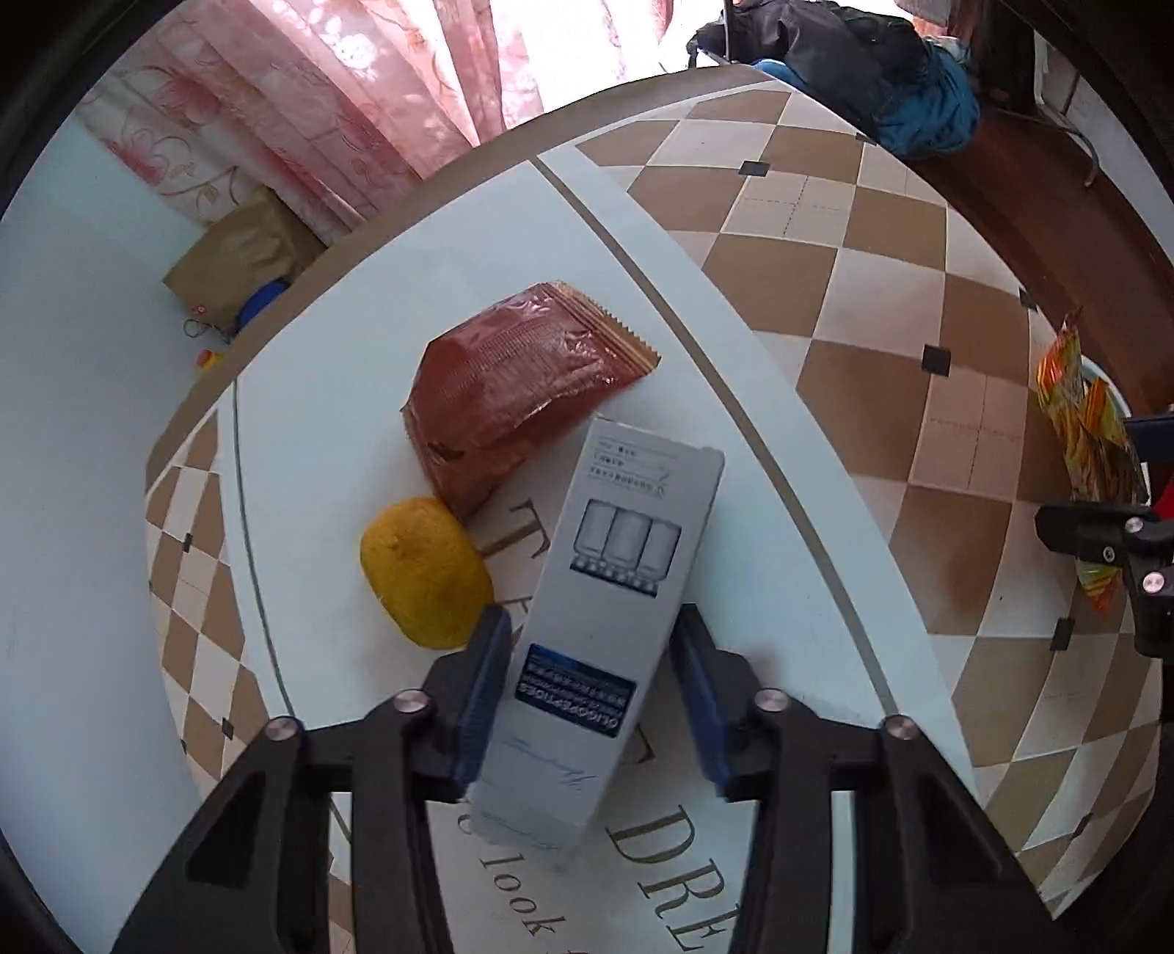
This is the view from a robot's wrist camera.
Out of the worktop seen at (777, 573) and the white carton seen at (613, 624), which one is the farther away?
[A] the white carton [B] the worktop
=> [B]
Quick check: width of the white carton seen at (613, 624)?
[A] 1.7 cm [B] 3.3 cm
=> [B]
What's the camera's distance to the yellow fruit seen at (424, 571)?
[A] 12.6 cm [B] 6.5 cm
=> [A]
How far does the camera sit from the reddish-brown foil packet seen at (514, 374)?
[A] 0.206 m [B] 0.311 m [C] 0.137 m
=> [C]
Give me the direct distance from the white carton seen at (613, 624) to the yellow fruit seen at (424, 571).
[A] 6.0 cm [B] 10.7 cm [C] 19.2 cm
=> [A]
